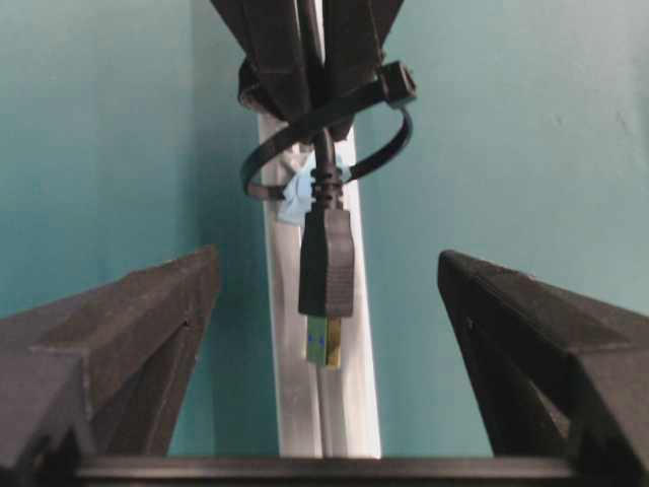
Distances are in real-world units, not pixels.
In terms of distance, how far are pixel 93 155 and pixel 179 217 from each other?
0.04m

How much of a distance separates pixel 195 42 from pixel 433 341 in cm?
13.5

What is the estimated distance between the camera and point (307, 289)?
0.17 metres

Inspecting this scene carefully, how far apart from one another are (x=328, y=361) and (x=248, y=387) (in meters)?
0.06

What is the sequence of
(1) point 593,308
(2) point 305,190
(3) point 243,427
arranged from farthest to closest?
(3) point 243,427, (2) point 305,190, (1) point 593,308

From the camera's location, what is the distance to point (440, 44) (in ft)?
0.79

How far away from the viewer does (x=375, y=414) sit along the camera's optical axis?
188 millimetres

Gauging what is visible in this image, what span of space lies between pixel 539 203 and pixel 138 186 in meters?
0.14

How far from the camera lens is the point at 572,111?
0.783 feet

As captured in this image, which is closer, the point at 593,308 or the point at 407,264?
the point at 593,308

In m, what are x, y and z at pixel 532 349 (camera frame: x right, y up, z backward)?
(0.033, -0.016, -0.096)

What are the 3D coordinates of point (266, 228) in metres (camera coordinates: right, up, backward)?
(-0.015, 0.003, -0.209)

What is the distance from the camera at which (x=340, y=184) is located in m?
0.17

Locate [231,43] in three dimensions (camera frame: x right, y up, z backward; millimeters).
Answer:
(-29, 70, -231)

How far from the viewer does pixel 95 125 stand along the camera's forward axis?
22.3cm

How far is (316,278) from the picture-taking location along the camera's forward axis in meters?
0.16

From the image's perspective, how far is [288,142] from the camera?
14.8cm

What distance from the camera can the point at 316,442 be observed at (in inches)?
7.40

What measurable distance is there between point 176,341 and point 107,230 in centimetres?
10.1

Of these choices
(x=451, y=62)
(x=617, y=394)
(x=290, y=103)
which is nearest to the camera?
(x=617, y=394)

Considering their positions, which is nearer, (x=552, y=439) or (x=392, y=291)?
(x=552, y=439)

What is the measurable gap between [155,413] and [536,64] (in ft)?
0.63

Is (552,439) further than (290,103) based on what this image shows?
No
